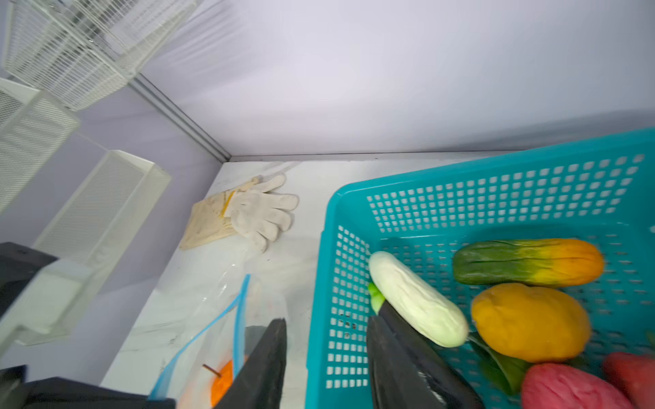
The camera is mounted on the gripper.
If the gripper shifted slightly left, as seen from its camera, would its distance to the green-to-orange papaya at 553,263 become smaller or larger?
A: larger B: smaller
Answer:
A
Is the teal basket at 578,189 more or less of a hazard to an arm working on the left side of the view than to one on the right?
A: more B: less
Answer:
B
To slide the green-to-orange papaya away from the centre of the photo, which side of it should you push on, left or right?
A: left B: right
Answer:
A
